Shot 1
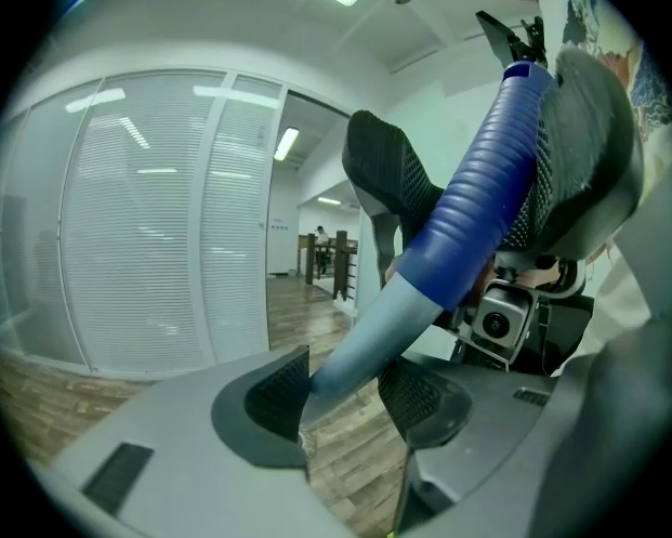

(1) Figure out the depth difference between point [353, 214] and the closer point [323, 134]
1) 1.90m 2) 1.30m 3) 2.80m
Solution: 1
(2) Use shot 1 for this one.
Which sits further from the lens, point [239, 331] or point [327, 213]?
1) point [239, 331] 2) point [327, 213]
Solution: 2
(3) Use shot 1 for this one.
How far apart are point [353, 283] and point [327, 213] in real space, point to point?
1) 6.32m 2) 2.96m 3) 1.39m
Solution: 2
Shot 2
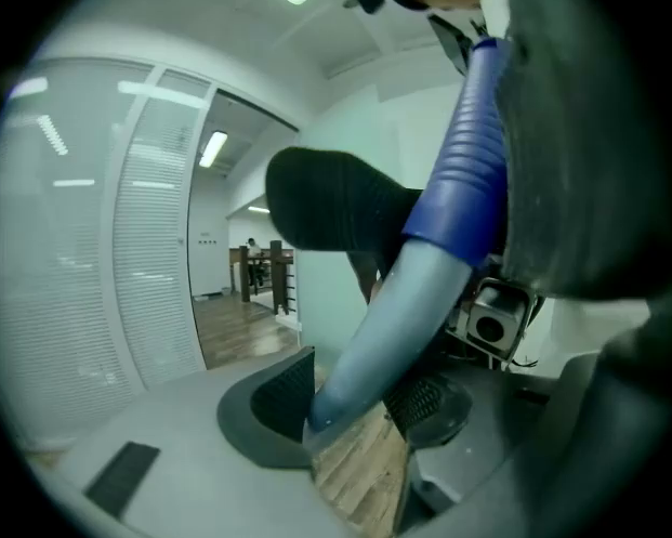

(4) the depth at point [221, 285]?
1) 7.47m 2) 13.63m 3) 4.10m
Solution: 3
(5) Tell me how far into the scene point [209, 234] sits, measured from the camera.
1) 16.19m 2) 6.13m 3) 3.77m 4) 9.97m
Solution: 3
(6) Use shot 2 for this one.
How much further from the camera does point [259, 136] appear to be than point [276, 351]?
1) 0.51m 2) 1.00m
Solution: 2
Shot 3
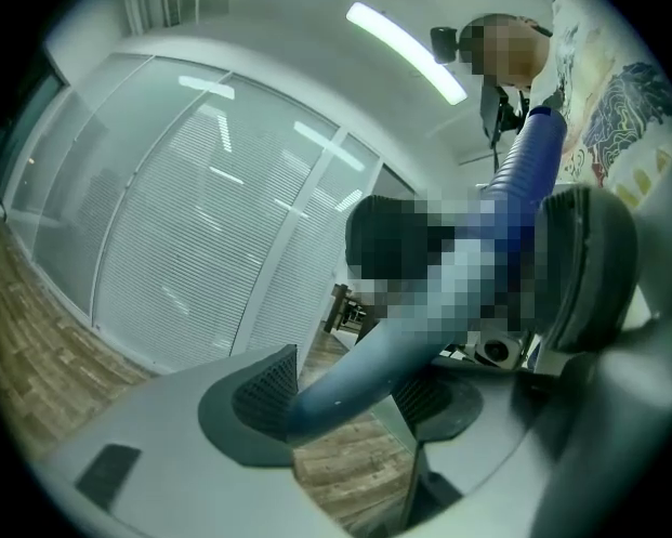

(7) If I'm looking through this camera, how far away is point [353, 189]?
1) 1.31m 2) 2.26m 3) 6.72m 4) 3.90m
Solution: 1
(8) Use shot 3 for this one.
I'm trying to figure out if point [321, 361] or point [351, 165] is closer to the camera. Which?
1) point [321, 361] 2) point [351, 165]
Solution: 2
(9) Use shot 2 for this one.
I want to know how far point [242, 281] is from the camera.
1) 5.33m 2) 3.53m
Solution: 2
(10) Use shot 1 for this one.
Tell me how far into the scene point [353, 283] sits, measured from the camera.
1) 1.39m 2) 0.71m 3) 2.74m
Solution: 3
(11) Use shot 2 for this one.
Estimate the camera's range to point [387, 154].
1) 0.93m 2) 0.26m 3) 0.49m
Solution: 1
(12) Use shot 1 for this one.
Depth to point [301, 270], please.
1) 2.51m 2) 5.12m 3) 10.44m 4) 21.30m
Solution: 2
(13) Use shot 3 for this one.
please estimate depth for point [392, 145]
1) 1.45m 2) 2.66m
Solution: 1
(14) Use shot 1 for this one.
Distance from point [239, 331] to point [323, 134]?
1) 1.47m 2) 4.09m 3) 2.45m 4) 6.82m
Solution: 2
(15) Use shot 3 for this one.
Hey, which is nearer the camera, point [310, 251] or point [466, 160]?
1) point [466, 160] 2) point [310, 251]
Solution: 2
